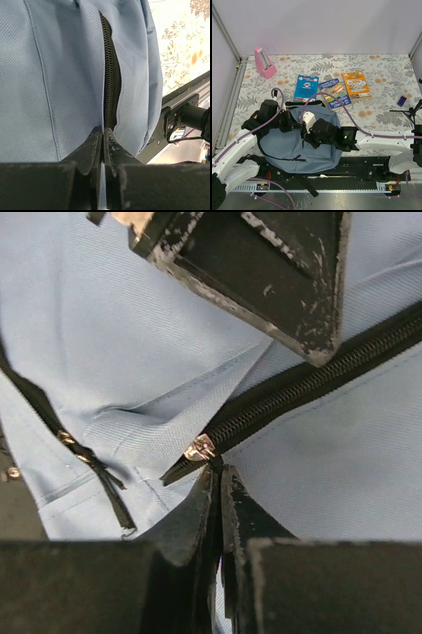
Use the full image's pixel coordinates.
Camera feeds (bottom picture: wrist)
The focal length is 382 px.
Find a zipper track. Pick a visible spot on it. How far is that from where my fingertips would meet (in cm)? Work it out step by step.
Where the fingertips would meet: pixel (220, 474), depth ≈ 14.9 cm
Zipper track: pixel (373, 344), depth ≈ 17.0 cm
Ahead = object depth - fingertip depth = 17.0 - 14.9 = 2.1 cm
Right of the fingertips ≈ 6.9 cm
Down from the fingertips ≈ -5.6 cm
Distance = sqrt(ahead^2 + right^2 + down^2) = sqrt(2.1^2 + 6.9^2 + (-5.6)^2) = 9.1 cm
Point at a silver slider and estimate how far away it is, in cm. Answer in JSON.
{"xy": [200, 447], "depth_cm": 18.7}
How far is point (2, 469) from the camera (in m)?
0.30
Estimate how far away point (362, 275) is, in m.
0.17
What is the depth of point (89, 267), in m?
0.20
